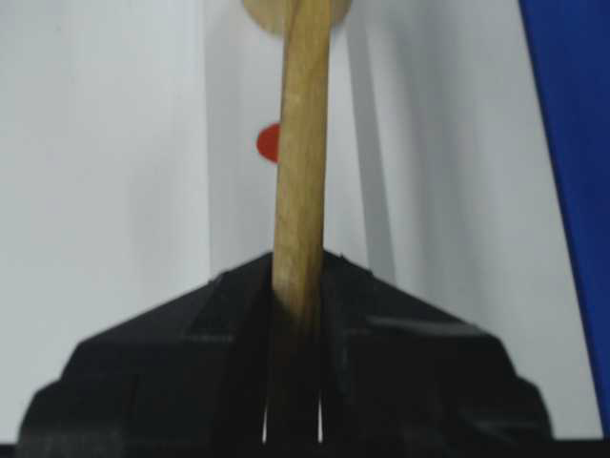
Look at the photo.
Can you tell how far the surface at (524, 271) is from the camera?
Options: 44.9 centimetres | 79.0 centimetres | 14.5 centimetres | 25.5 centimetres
25.5 centimetres

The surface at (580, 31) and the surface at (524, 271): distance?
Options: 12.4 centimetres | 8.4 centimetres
12.4 centimetres

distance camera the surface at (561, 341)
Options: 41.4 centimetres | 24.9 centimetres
24.9 centimetres

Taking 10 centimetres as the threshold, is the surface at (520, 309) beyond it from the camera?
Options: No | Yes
Yes

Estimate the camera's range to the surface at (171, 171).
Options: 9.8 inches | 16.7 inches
9.8 inches

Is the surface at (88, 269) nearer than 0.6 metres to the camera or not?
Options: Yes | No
Yes

